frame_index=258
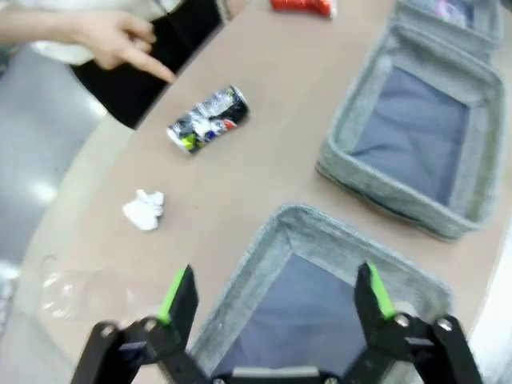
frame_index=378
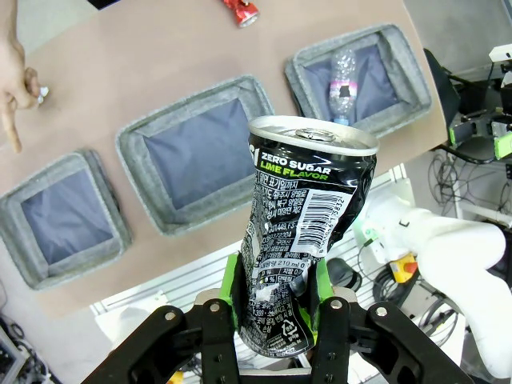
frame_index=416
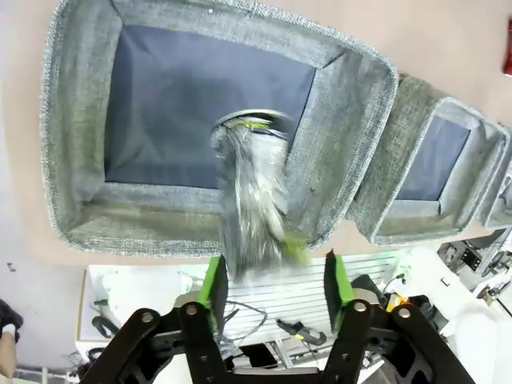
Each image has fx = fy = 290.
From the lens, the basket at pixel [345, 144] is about two hundred ninety-six millimetres away.
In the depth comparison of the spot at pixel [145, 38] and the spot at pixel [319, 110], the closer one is the spot at pixel [145, 38].
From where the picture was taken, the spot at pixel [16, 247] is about one thousand one hundred seventy-two millimetres away.
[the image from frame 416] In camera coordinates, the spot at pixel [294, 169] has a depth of three hundred forty-four millimetres.
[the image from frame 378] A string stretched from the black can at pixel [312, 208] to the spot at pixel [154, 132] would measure five hundred three millimetres.
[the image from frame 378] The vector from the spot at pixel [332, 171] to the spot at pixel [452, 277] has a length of five hundred twenty-eight millimetres.
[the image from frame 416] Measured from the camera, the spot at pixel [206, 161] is three hundred seven millimetres away.
